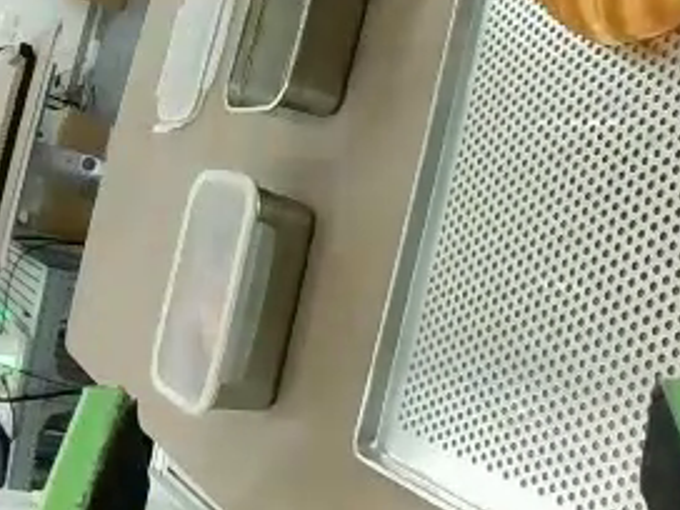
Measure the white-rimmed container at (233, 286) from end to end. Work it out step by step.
Real span ≈ 17.4 cm
Opposite edges: (205, 411), (257, 185)
Apparent span = sqrt((257 - 205)^2 + (411 - 185)^2) = 232 px
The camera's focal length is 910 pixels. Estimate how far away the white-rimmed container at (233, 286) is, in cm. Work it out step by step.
Distance from the camera = focal length * real span / apparent span = 910 * 17.4 / 232 = 68.2 cm
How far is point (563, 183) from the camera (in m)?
0.488
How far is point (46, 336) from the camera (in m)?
1.969
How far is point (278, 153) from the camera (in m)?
0.787
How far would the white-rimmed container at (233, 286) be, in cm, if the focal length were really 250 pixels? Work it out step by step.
Distance from the camera = focal length * real span / apparent span = 250 * 17.4 / 232 = 18.8 cm
